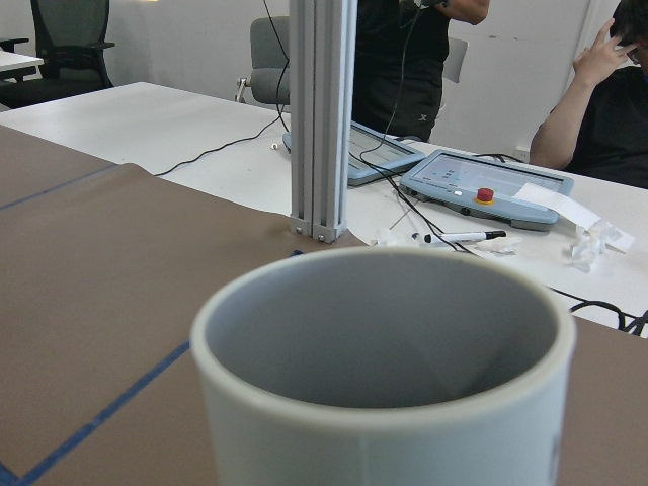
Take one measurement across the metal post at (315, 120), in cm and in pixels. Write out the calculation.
Physical size ≈ 6.6 cm
Edge pixels: (291, 120), (351, 121)
Size in pixels = √((351 − 291)² + (121 − 120)²) = 60 px
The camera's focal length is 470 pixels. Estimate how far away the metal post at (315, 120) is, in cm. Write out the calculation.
Depth = focal length × physical size / size in pixels = 470 × 6.6 / 60 = 51.7 cm
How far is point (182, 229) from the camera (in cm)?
60.5
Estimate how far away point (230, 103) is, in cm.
146.7
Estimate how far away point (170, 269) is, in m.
0.53
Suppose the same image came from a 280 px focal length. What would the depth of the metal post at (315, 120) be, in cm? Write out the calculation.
Depth = focal length × physical size / size in pixels = 280 × 6.6 / 60 = 30.8 cm
